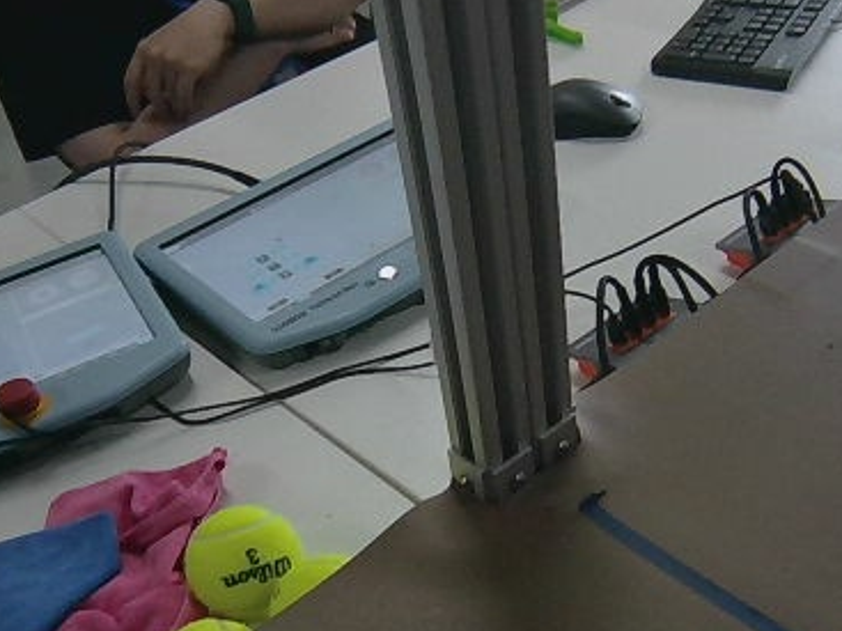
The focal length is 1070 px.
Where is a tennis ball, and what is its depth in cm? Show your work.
Position in the image: (244, 549)
Edges: (208, 607), (268, 512)
Apparent size = sqrt((268 - 208)^2 + (607 - 512)^2) = 112 px
Real size: about 6.2 cm
Distance = focal length * real size / apparent size = 1070 * 6.2 / 112 = 59.2 cm
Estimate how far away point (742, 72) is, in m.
1.02
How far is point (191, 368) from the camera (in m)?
0.80
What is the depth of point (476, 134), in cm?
40.8
